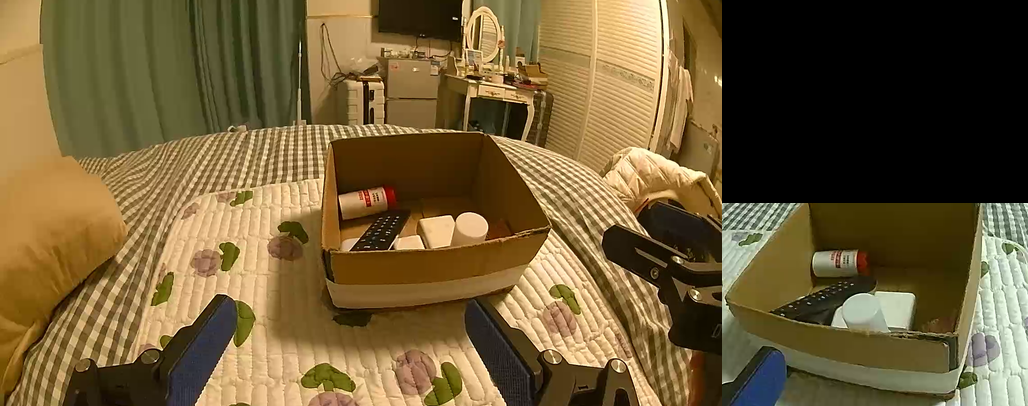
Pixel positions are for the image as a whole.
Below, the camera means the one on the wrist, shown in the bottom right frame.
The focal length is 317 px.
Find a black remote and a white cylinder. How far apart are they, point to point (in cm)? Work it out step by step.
Black remote: at (822, 300), depth ≈ 35.3 cm
White cylinder: at (863, 312), depth ≈ 25.0 cm
Gap in the image plane ≈ 6.7 cm
Depth gap = 35.3 - 25.0 = 10.3 cm
Distance = √(gap in the image plane² + depth gap²) = √(6.7² + 10.3²) = 12.3 cm
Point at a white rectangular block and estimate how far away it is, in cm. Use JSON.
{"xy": [898, 307], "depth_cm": 34.7}
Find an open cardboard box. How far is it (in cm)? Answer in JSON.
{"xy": [867, 350], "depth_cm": 24.0}
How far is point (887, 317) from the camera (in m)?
0.335
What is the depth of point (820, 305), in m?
0.351
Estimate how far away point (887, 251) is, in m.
0.421
